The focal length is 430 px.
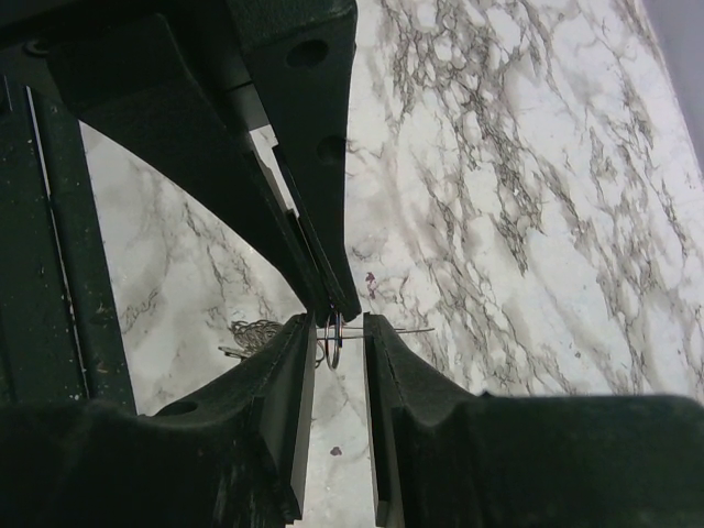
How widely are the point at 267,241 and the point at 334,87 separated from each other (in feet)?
0.169

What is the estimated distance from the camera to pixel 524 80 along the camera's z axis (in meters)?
0.497

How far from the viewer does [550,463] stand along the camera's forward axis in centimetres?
3.0

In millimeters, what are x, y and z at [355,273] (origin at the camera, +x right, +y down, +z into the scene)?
(0, 6, 393)

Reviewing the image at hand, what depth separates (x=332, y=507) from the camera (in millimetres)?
352

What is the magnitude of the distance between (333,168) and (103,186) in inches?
11.81

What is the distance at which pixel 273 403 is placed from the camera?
93 mm

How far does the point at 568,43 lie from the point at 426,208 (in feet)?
1.025

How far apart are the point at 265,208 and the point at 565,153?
48.1cm

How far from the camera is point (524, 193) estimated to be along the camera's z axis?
468 mm

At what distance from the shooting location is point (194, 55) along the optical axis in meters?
0.084

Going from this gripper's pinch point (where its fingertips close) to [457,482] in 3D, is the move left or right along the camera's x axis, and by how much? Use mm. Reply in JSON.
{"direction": "right", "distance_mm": 17}

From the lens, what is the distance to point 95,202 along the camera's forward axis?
338 millimetres

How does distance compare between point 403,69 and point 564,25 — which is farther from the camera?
point 564,25

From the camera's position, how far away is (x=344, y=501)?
0.356m

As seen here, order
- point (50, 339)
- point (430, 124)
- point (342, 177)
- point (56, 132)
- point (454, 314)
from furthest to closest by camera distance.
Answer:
point (430, 124), point (454, 314), point (56, 132), point (50, 339), point (342, 177)

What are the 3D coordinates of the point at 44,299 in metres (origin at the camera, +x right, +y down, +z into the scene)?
(-0.230, 0.024, 0.316)

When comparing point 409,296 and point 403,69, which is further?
point 403,69

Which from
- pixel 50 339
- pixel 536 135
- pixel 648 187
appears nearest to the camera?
pixel 50 339

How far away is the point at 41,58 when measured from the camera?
0.073 m

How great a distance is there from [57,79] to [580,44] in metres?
0.626

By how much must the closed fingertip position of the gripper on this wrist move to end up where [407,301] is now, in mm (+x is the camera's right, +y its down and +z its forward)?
(55, 13, 255)

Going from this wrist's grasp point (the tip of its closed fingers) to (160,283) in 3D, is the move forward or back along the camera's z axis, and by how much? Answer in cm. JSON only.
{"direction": "forward", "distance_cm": 19.2}

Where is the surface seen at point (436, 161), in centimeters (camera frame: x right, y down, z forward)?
(8.2, -10.8, 44.0)

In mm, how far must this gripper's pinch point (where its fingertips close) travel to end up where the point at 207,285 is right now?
233

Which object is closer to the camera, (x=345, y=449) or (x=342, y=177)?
(x=342, y=177)
